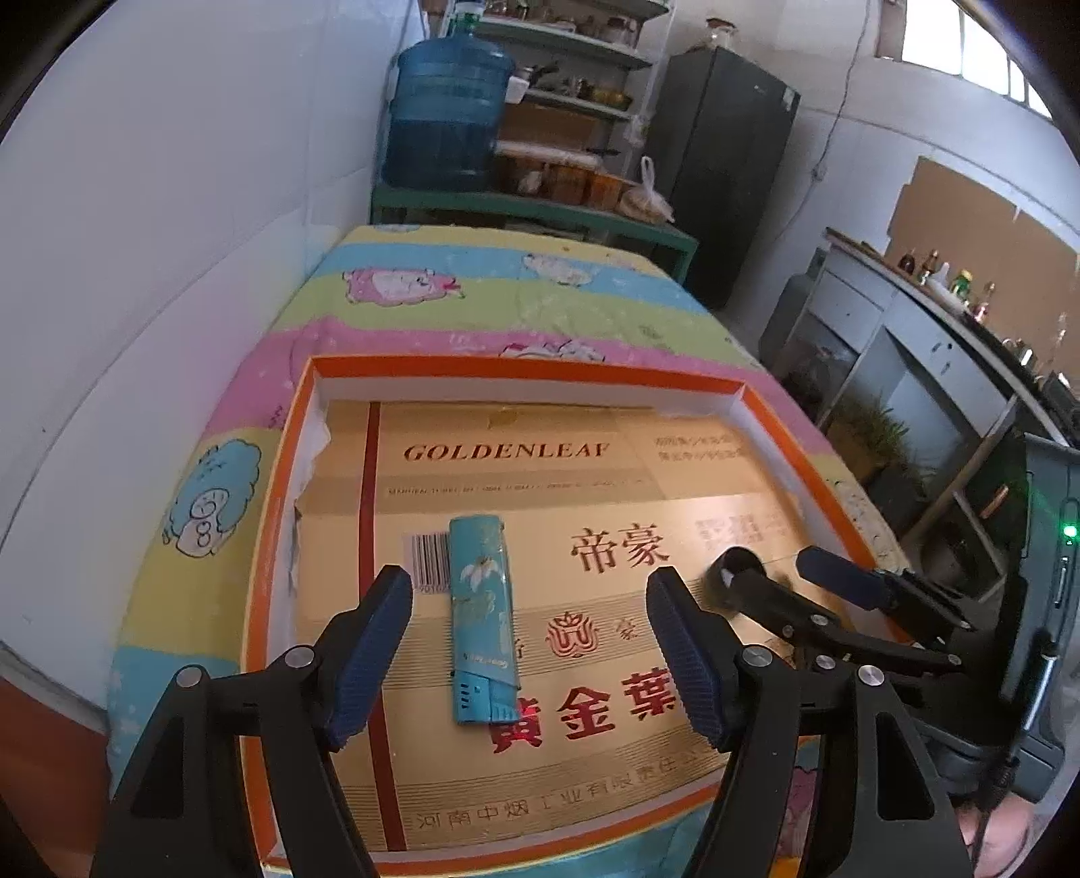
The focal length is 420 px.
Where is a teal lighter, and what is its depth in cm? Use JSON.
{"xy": [481, 602], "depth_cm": 14.6}
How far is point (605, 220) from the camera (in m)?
0.873
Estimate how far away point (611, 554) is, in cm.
18.5
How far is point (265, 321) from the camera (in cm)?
28.8
